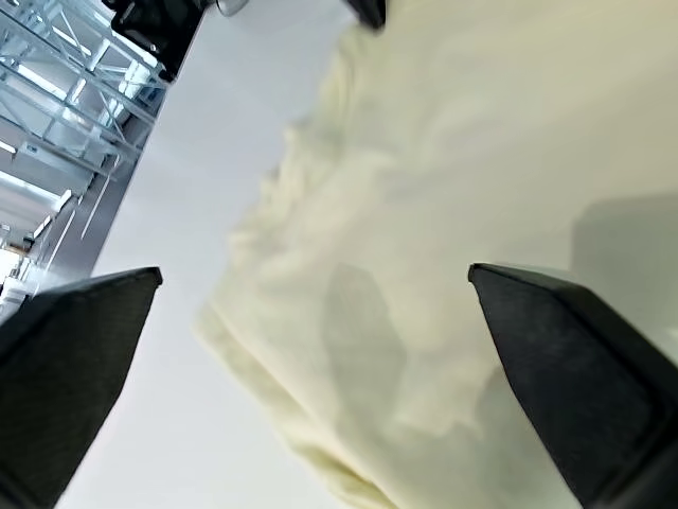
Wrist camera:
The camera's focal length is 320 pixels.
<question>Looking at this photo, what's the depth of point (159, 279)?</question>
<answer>0.099 meters</answer>
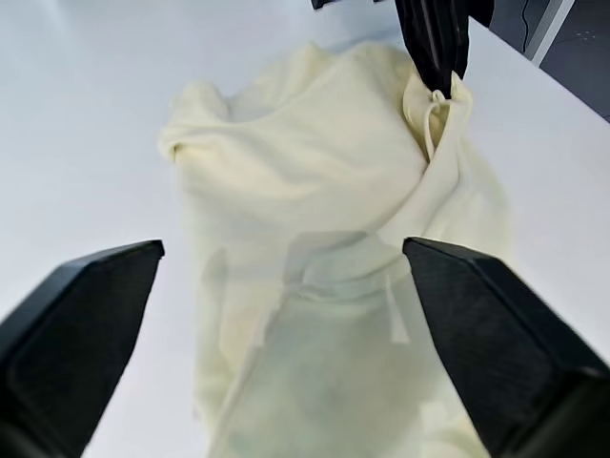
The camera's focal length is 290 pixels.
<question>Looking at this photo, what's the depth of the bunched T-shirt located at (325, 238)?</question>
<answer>0.161 meters</answer>
